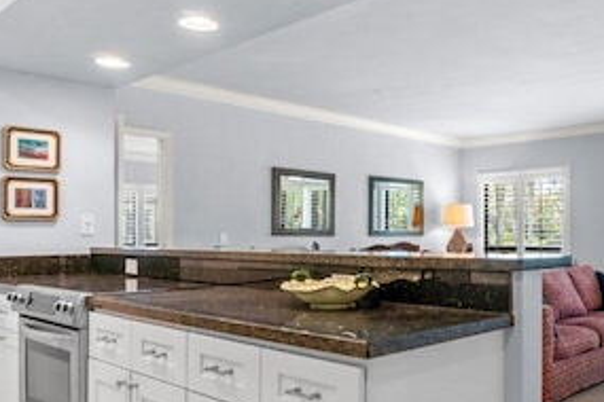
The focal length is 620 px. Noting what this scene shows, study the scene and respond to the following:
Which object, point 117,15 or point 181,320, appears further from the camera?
point 117,15

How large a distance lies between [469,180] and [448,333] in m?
7.15

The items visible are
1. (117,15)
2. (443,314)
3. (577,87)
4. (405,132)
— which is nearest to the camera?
(443,314)

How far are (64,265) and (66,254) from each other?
2.7 inches

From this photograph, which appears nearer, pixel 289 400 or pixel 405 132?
pixel 289 400

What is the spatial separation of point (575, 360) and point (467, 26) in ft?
7.78

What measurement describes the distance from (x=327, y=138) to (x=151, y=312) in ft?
16.2

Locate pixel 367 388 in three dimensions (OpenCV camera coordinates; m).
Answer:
(0.15, 0.43, 1.38)

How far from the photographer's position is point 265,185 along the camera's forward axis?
6241 millimetres

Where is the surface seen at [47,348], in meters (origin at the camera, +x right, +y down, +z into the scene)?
(-1.07, 0.64, 2.79)

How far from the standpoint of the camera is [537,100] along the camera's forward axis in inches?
232

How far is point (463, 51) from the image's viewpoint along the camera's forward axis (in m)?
4.49

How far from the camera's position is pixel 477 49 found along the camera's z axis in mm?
4418

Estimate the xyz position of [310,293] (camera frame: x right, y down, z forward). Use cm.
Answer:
(4, 31, 202)

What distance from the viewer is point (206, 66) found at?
5.18m

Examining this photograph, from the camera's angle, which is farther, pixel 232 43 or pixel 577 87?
pixel 577 87

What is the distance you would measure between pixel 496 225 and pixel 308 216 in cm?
304

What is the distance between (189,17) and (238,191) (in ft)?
10.1

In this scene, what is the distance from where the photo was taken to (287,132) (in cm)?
649

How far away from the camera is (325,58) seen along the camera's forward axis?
15.8 ft

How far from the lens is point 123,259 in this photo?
12.9 ft

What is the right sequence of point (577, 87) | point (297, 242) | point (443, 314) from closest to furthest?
point (443, 314) < point (577, 87) < point (297, 242)

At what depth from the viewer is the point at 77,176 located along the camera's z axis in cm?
425
